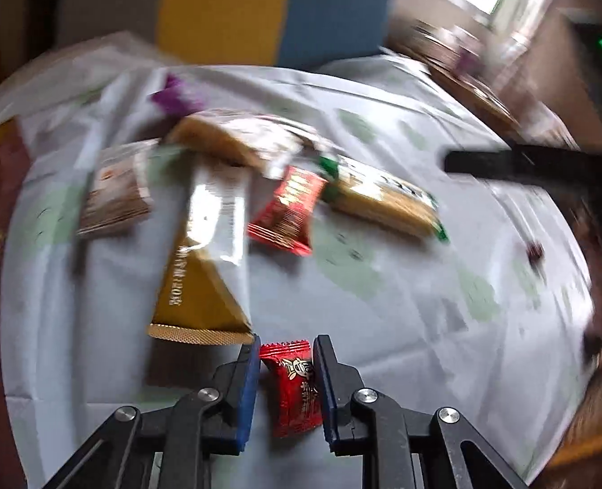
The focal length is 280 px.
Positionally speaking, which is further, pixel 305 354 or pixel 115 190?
pixel 115 190

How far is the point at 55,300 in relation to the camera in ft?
0.347

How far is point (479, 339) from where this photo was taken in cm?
16.1

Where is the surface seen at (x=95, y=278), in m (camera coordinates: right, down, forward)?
(-0.108, 0.015, 0.115)

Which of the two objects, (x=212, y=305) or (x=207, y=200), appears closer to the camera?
(x=212, y=305)

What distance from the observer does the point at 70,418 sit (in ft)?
0.245

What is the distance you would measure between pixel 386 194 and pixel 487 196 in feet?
0.709

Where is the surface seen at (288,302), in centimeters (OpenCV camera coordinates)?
(-0.7, 3.1, 14.3)

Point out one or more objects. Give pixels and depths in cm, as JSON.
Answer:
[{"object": "larger red foil packet", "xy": [288, 210], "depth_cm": 16.3}, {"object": "gold-and-white flat sachet", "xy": [202, 262], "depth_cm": 12.5}, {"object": "small red foil-wrapped candy", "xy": [294, 387], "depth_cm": 10.1}]

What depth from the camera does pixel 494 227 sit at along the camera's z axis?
0.266 meters

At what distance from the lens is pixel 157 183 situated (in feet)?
0.538

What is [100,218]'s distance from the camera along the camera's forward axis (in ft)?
0.420

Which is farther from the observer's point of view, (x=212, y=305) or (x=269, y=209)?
(x=269, y=209)

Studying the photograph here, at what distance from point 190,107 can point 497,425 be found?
1.103 ft

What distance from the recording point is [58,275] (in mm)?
114

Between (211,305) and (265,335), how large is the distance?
0.031m

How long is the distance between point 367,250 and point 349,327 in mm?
58

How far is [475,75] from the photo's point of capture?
1.133 meters
